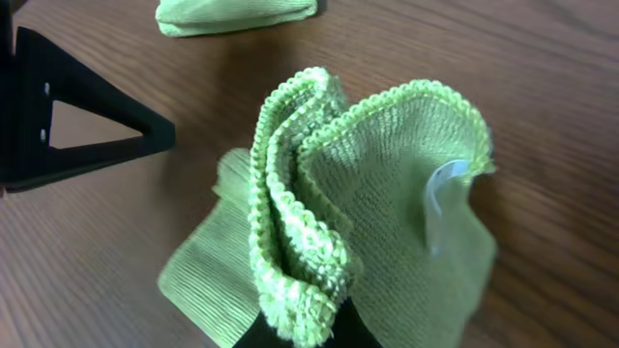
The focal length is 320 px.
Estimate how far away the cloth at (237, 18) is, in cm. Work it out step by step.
Actual span: about 13.6 cm
Edge pixels: (156, 18), (305, 18)
Span in pixels = 305 - 156 = 149 px
Depth = focal length * actual span / span in pixels = 320 * 13.6 / 149 = 29.2 cm
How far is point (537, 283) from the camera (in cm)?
16.8
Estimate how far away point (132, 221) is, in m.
0.24
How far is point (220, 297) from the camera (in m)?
0.20
